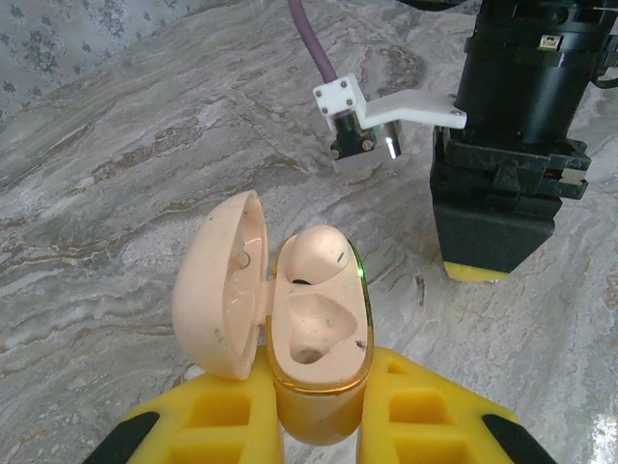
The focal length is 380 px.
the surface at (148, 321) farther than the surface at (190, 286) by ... 18 cm
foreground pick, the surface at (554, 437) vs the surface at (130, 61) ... the surface at (554, 437)
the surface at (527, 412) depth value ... 20 cm
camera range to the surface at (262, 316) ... 8 cm
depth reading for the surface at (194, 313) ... 7 cm
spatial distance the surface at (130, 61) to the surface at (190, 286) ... 55 cm
